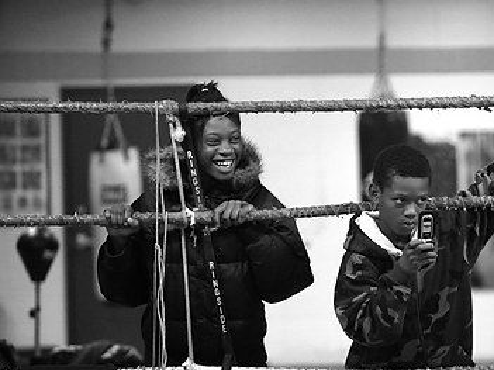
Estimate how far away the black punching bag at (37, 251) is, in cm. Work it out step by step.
Endpoints: (37, 226), (37, 283)
Physical size ≈ 24.5 cm
Apparent size = 283 - 226 = 57 px
Focal length ≈ 1810 px
Depth = focal length × physical size / apparent size = 1810 × 24.5 / 57 = 778.0 cm
